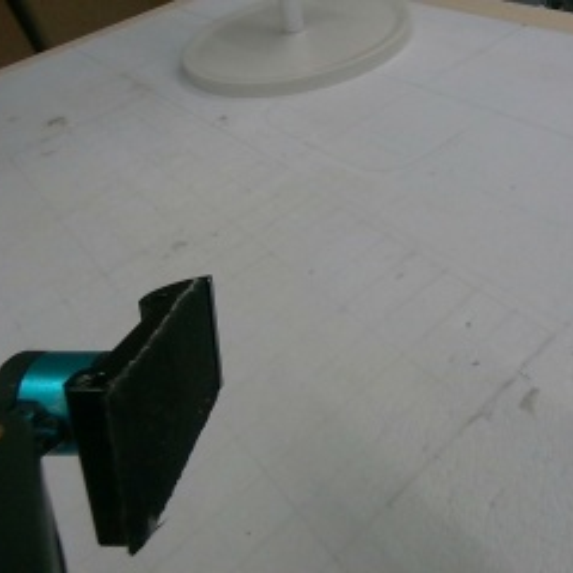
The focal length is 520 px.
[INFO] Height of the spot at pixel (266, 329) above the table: 0 millimeters
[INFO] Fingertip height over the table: 87 millimeters
